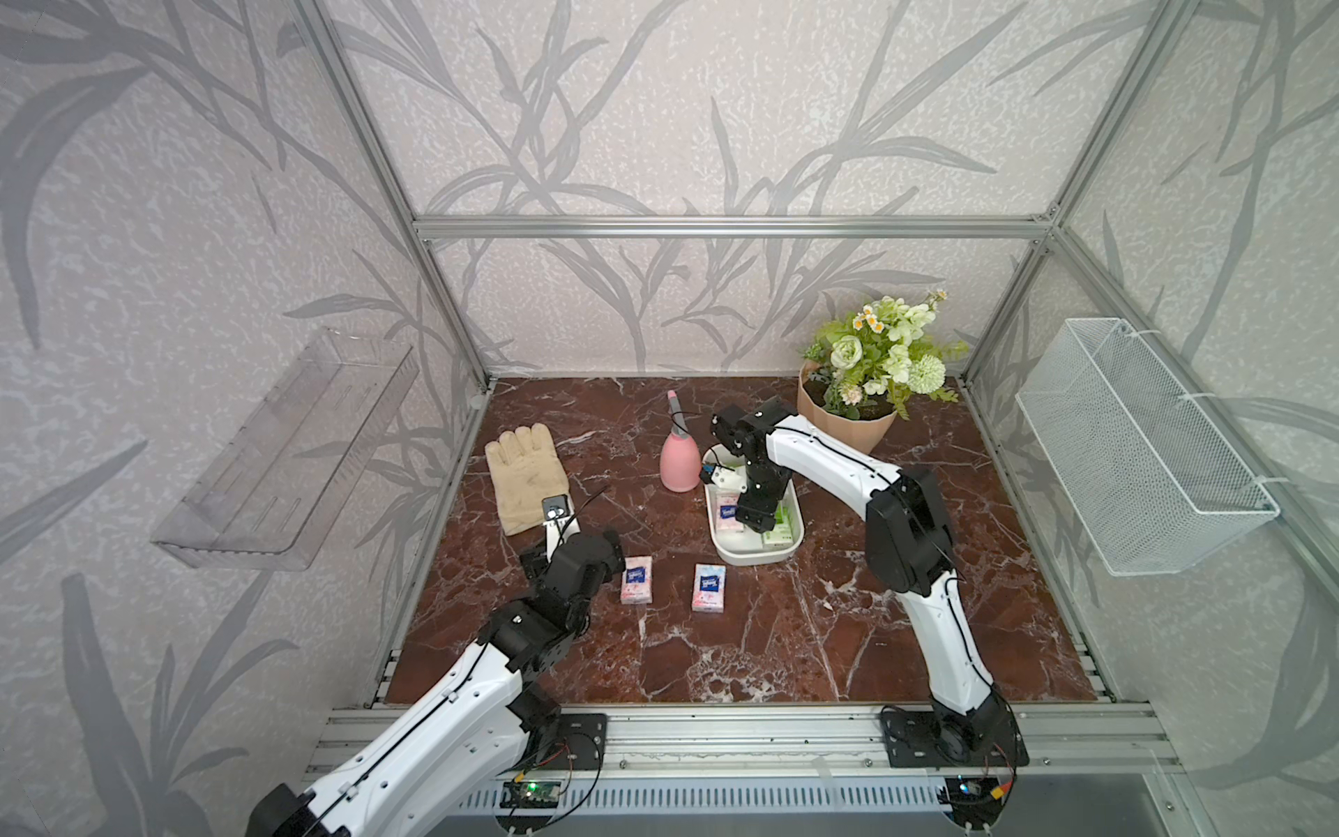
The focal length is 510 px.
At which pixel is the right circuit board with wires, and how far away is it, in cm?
(973, 801), 72.3 cm
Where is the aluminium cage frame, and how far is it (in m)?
(950, 744), 0.665 m
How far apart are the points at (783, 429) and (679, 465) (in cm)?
35.4
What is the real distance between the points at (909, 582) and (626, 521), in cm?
56.3
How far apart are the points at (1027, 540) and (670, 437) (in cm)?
70.0
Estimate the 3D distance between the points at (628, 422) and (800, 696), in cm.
63.6
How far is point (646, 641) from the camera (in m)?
0.842
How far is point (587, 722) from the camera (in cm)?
76.5
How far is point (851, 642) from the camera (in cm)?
84.3
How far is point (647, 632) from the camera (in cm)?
85.7
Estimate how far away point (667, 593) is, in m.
0.896
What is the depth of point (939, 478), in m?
1.052
